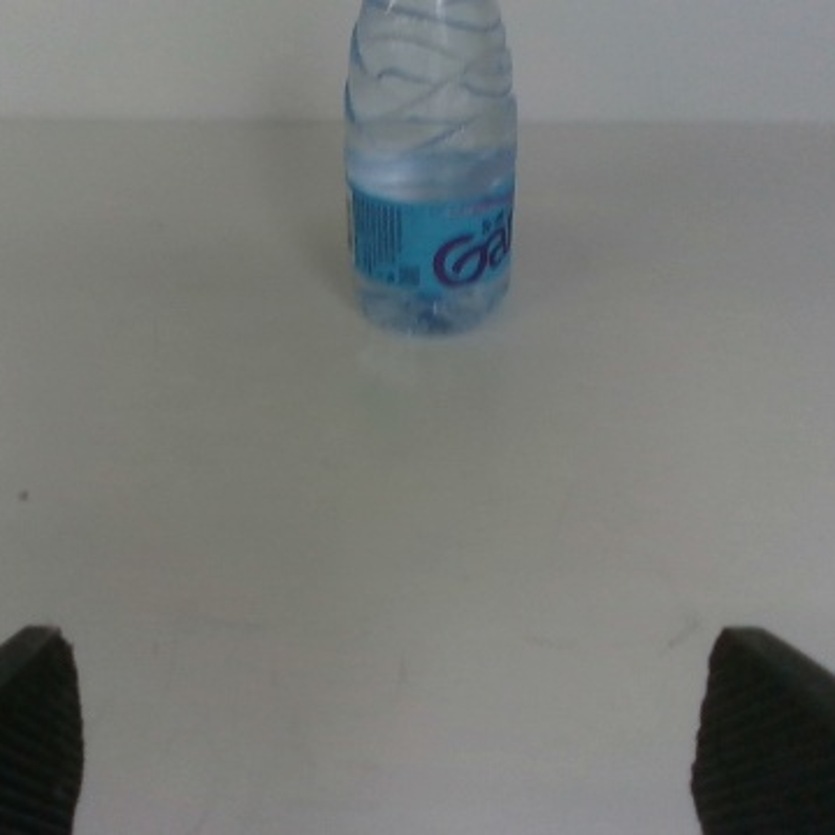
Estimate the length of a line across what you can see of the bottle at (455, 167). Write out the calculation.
Physical span ≈ 6.7 cm
Edges: (344, 167), (516, 167)
Span in the image = 516 - 344 = 172 px
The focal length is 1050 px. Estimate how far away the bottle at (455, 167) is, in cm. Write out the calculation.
Distance from the camera = focal length · physical span / span in the image = 1050 · 6.7 / 172 = 40.9 cm
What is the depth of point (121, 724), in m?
0.282
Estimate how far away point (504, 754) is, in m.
0.268
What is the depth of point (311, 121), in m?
0.621
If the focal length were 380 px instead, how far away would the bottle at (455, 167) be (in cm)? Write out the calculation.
Distance from the camera = focal length · physical span / span in the image = 380 · 6.7 / 172 = 14.8 cm
